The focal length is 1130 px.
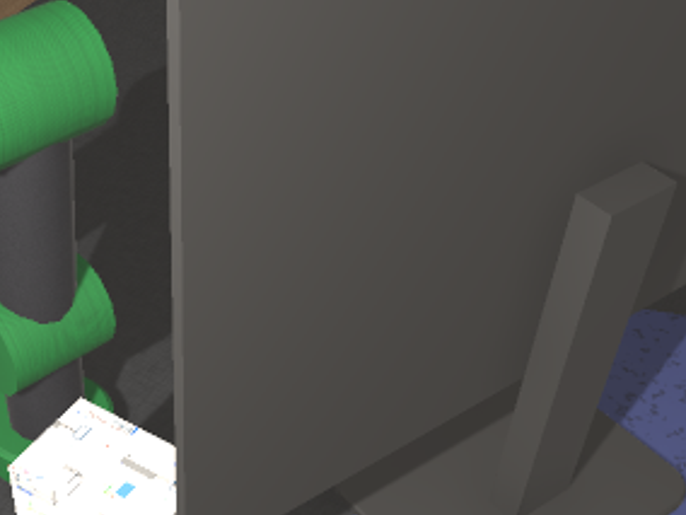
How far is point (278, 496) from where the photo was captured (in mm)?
621

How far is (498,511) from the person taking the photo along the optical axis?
0.809m

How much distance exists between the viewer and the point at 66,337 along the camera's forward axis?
2.388 feet

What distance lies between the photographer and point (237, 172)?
456 millimetres

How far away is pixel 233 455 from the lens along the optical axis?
0.567m

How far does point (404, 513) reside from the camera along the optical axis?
0.799 m

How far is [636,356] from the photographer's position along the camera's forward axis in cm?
96.4

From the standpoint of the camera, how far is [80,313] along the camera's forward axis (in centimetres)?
73.3

